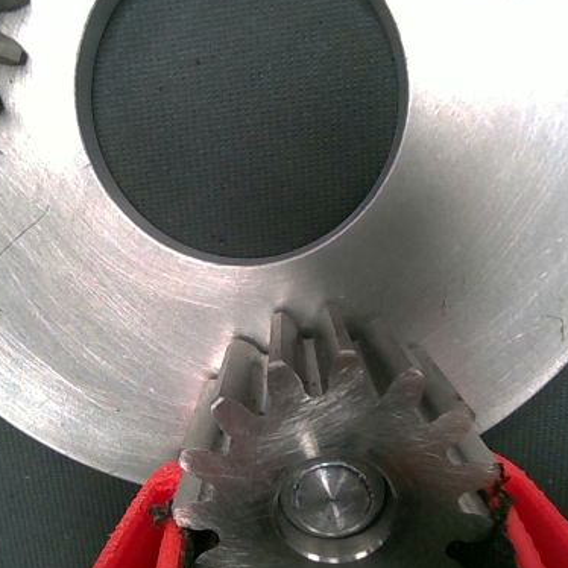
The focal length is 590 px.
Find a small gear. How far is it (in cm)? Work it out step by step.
Location: (340, 465)
Endpoints: (196, 414), (450, 541)
Size in the image = sqrt((450 - 196)**2 + (541 - 414)**2) = 284 px
True size ~ 3.7 cm
Distance from the camera = focal length * true size / size in the image = 590 * 3.7 / 284 = 7.7 cm
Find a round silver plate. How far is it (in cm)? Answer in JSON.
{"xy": [503, 230], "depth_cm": 9.4}
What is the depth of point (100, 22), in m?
0.091
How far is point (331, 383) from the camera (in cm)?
7.0
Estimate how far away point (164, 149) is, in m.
0.098
